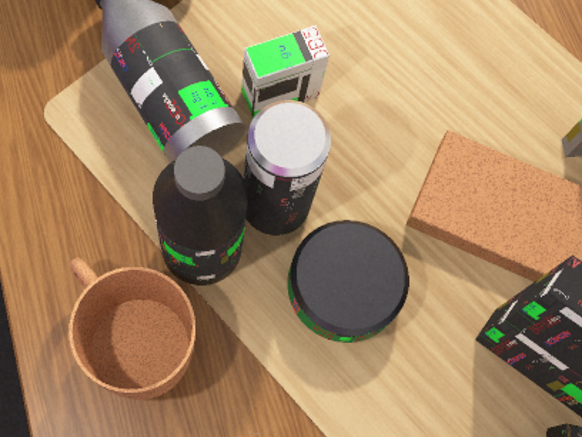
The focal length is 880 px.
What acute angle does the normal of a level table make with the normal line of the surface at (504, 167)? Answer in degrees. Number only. 0
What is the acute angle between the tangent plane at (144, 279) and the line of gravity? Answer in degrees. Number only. 2
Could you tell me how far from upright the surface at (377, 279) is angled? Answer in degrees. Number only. 90
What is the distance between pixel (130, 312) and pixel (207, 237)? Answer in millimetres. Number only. 128
